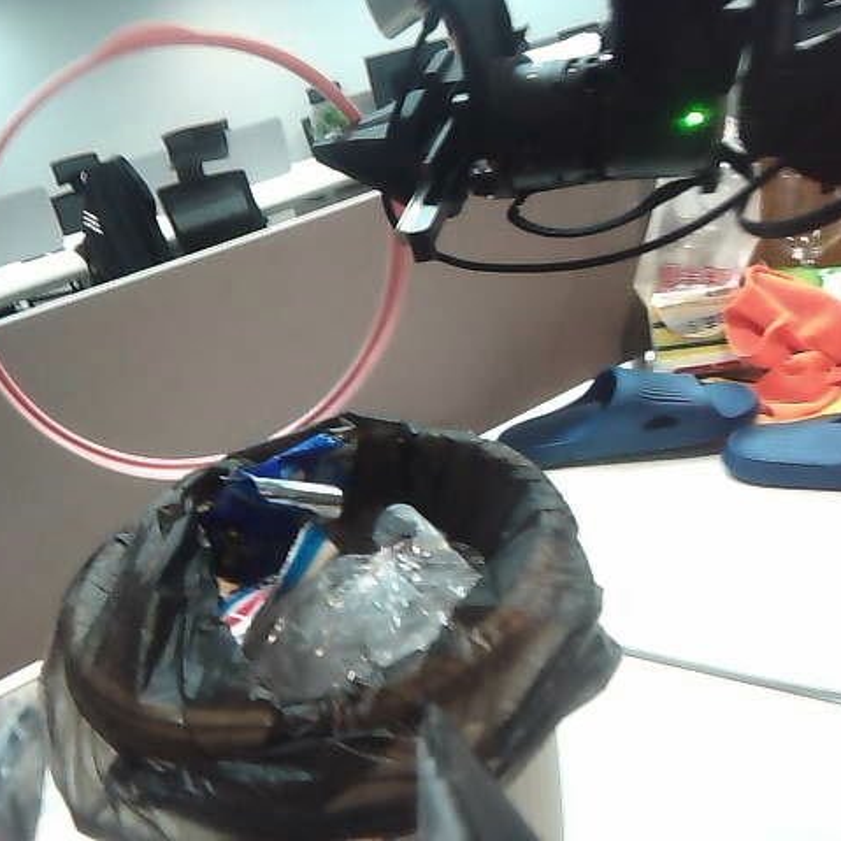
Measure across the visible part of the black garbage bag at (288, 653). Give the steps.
Real span ≈ 24.2 cm
Edge pixels: (52, 734), (582, 553)
Apparent span = √((582 - 52)² + (734 - 553)²) = 560 px
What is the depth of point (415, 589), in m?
0.373
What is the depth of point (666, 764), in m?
0.531
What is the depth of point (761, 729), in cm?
53.6
